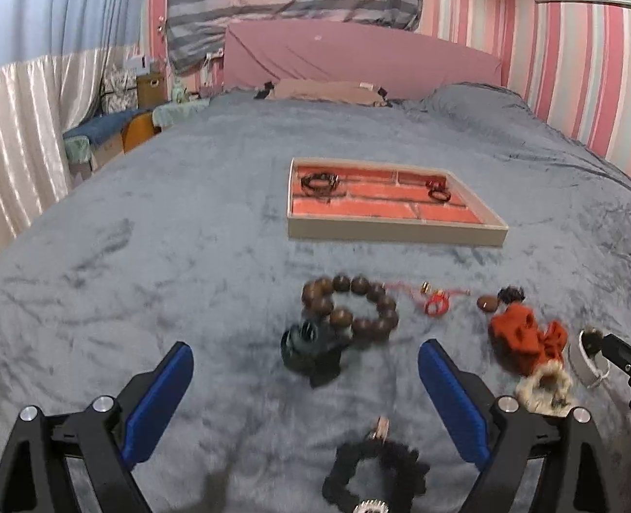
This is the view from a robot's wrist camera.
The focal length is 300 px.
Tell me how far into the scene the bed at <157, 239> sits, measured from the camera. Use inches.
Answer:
Looks like 14.1in.
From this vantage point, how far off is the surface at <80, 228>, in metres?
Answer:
The camera is 0.370m from the surface at <80, 228>.
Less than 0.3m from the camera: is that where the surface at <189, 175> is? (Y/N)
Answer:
N
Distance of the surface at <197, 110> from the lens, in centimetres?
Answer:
It's roughly 165.1cm from the lens.
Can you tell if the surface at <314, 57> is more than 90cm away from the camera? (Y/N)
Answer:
Y
